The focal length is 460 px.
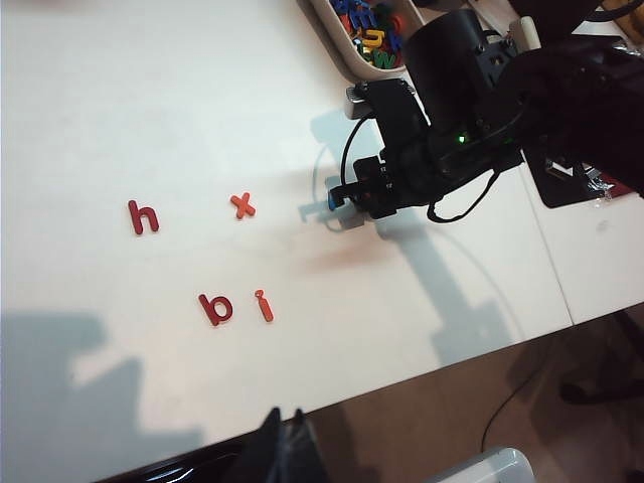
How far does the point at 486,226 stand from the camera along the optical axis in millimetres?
590

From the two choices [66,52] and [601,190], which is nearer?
[66,52]

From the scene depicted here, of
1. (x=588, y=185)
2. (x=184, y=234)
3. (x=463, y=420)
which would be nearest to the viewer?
(x=184, y=234)

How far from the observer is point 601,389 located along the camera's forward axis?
1.635 m

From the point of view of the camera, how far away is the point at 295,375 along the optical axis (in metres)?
0.439

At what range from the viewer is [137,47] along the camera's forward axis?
0.468m

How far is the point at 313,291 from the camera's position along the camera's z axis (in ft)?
1.544

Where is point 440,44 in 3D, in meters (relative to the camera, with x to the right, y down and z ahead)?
(0.076, -0.138, 0.319)

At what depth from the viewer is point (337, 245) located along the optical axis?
49.7 centimetres

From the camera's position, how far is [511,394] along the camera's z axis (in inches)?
58.20

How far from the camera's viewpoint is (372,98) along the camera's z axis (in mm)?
424

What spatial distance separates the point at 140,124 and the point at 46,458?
11.75 inches

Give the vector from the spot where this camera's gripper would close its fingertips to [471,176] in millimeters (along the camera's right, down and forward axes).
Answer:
(119, -90, 262)

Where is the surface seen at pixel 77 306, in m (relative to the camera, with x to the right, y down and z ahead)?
(-0.211, 0.053, 0.384)

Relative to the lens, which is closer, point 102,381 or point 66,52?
point 102,381

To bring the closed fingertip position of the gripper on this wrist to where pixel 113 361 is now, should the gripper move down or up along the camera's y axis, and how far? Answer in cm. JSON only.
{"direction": "down", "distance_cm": 6.1}

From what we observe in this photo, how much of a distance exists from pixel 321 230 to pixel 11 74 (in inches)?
12.67

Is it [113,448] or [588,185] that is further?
[588,185]

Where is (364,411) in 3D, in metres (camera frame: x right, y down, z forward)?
(0.095, 0.467, 1.270)

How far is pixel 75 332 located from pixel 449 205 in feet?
1.398

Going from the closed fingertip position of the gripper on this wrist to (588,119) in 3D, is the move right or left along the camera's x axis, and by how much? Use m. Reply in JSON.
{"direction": "right", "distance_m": 0.151}

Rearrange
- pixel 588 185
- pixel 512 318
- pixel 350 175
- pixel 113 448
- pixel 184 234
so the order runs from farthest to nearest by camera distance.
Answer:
pixel 588 185, pixel 512 318, pixel 350 175, pixel 184 234, pixel 113 448

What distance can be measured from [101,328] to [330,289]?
0.215m

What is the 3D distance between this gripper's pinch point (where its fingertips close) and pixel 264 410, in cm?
34.8

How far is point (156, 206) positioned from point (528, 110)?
1.071ft

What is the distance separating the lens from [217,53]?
503 millimetres

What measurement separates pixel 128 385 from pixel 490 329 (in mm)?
395
